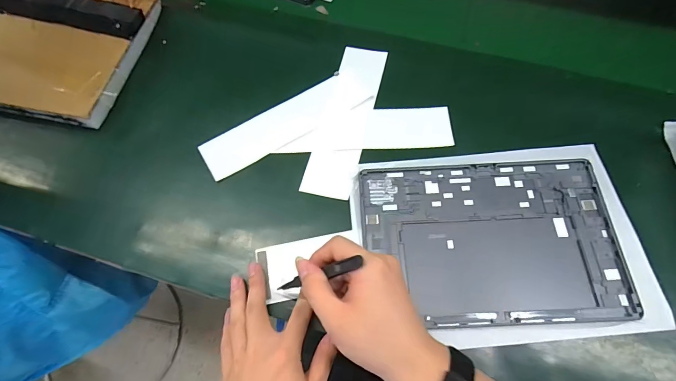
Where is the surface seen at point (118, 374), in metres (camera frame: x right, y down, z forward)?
(-0.606, 0.507, 0.958)

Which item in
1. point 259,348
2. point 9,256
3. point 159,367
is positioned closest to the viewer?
point 259,348

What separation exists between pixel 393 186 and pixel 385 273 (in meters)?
0.14

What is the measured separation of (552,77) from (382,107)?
0.23 metres

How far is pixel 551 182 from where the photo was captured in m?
0.38

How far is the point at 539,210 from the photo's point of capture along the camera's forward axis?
0.36 metres

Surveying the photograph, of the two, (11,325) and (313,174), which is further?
(11,325)

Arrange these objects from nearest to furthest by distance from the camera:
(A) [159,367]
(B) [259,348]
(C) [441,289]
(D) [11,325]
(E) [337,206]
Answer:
(B) [259,348]
(C) [441,289]
(E) [337,206]
(D) [11,325]
(A) [159,367]

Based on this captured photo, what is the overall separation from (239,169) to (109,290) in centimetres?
34.7

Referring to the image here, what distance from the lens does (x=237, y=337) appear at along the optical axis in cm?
31.2

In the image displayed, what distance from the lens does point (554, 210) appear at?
36.4cm

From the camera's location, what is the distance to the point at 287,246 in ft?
1.16

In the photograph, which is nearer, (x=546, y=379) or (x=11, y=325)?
(x=546, y=379)

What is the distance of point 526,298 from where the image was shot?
33.3 centimetres

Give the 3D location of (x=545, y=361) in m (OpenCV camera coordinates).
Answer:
(0.189, 0.156, 0.312)

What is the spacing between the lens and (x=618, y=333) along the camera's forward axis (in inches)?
12.42

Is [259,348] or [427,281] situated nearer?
[259,348]

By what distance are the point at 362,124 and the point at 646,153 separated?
0.35 metres

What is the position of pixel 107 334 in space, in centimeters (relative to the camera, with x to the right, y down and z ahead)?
(-40.8, 25.5, 61.4)

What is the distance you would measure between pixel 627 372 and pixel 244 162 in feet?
1.41

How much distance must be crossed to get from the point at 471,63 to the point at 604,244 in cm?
26.2

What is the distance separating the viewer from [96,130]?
0.43m

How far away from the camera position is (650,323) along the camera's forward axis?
1.033 ft
